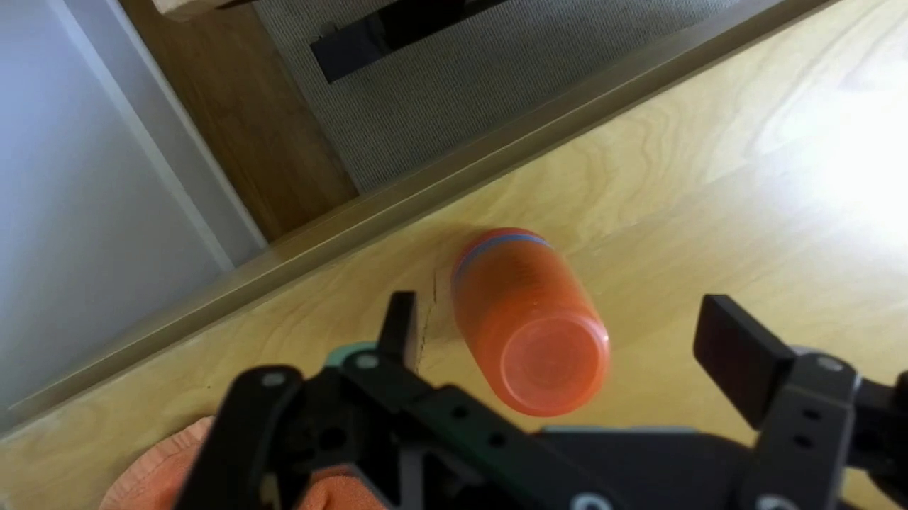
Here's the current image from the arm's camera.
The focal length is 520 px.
Q1. The orange cup — how wide is it in reality? Use a full sentence.
A1. From the image, the width of the orange cup is estimated at 6.2 cm.

Q2. So how far away from us is the orange cup in this picture? Use a full sentence.
A2. The estimated depth of the orange cup from the camera is 22.8 cm.

